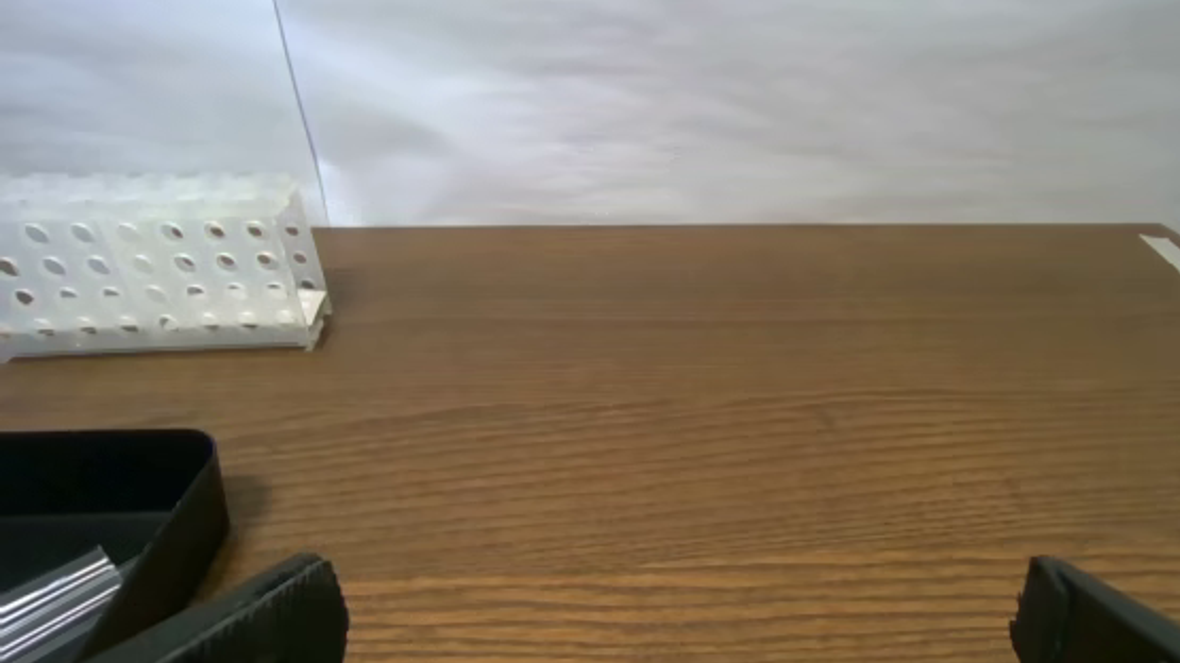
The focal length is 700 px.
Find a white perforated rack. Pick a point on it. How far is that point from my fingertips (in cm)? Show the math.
Where the fingertips would meet: at (684, 591), depth ≈ 9.8 cm
White perforated rack: at (154, 262), depth ≈ 39.1 cm
Forward = object depth − fingertip depth = 39.1 − 9.8 = 29.3 cm
Right of the fingertips ≈ -30.0 cm
Down from the fingertips ≈ -9.9 cm
Distance = √(forward² + right² + down²) = √(29.3² + (-30.0)² + (-9.9)²) = 43.1 cm
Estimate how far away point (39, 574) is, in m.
0.283
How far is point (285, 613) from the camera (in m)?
0.086
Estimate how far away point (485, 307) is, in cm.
48.7
